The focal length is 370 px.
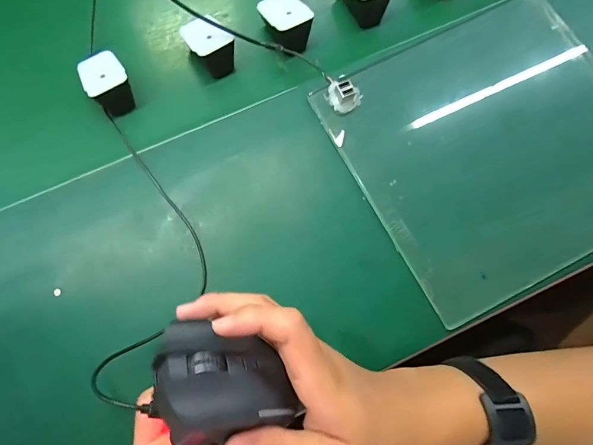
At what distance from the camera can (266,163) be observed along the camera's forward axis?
1.245ft

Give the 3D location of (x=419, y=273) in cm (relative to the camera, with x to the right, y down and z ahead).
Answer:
(11.6, 4.9, 36.9)

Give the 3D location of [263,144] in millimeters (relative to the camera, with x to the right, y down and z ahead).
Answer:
(-36, -81, 381)

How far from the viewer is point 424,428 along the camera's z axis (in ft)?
0.802

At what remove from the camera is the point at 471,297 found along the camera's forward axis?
37.0 cm

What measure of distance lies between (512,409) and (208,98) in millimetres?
404

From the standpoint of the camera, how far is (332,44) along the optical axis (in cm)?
49.3

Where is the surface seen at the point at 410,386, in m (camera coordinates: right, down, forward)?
(0.077, 0.114, 0.268)

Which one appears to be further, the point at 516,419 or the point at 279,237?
the point at 279,237

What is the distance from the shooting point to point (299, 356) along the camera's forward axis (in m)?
0.207

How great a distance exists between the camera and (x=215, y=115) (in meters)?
0.425

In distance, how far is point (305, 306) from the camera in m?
0.366

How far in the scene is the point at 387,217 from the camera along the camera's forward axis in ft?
1.253

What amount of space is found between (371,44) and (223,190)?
0.906 ft

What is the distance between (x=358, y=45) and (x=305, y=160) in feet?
0.671

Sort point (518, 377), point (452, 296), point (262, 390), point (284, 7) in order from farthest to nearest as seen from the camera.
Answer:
1. point (284, 7)
2. point (452, 296)
3. point (518, 377)
4. point (262, 390)

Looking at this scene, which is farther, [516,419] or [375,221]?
[375,221]

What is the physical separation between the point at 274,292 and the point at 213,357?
169 mm

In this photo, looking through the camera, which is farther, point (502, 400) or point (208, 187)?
point (208, 187)

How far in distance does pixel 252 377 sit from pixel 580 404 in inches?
10.47

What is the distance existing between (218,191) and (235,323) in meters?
0.200

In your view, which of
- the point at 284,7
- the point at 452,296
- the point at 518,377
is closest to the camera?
the point at 518,377

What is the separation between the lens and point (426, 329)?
1.170ft
